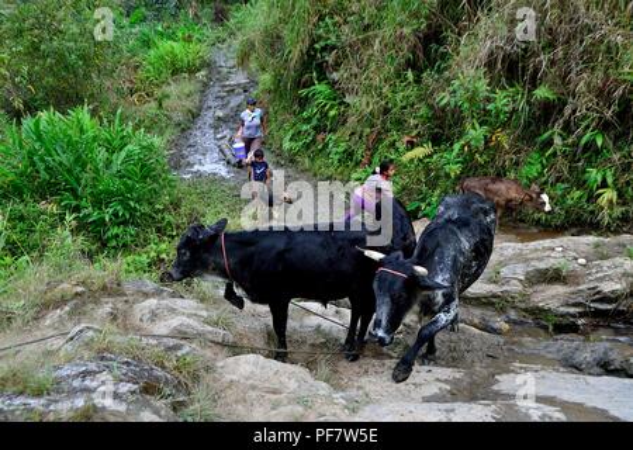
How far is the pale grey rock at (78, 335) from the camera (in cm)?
523.0
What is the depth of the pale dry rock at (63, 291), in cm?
656.2
